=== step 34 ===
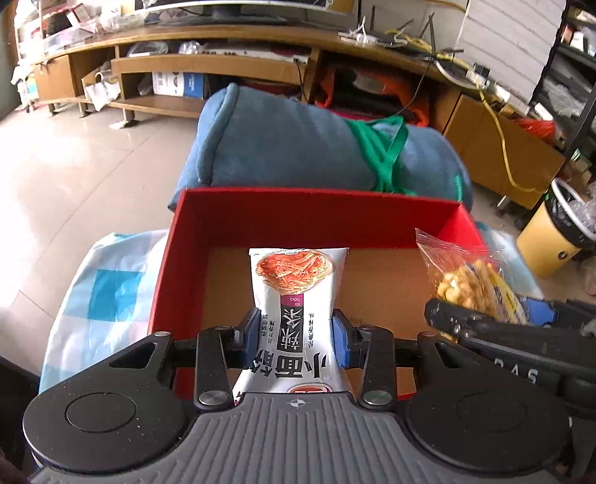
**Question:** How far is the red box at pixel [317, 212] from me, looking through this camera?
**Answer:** 255 millimetres

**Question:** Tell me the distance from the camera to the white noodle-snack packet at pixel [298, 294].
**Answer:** 145 millimetres

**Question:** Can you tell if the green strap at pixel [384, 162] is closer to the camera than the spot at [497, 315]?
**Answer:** no

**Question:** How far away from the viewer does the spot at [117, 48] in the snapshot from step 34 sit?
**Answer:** 614 millimetres

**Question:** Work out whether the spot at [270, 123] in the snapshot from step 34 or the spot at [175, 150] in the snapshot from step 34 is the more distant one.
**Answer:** the spot at [175, 150] in the snapshot from step 34

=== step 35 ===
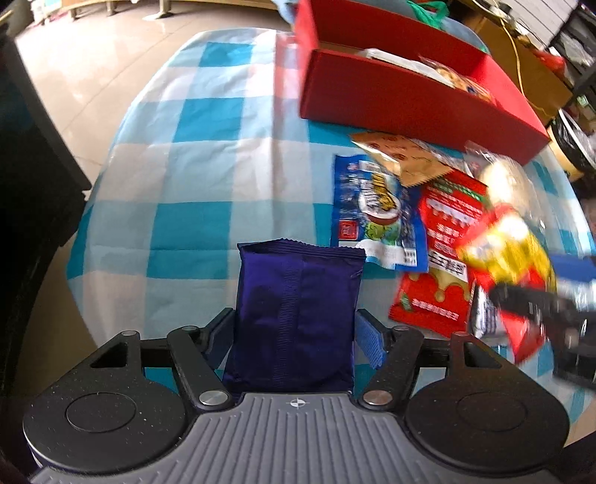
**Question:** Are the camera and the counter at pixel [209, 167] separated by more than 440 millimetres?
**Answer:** no

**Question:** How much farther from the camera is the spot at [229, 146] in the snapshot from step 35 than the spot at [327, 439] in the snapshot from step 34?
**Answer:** 151 millimetres

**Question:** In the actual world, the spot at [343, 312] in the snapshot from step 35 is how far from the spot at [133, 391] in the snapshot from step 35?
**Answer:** 109 millimetres

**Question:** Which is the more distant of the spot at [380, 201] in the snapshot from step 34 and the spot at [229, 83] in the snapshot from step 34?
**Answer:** the spot at [229, 83] in the snapshot from step 34

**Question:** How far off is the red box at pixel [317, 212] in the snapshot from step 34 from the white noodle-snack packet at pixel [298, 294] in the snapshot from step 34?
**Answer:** 126 millimetres

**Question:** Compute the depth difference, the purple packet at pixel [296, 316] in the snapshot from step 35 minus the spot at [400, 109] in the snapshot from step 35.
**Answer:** -58 millimetres

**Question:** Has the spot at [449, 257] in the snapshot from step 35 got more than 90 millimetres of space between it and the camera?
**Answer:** yes

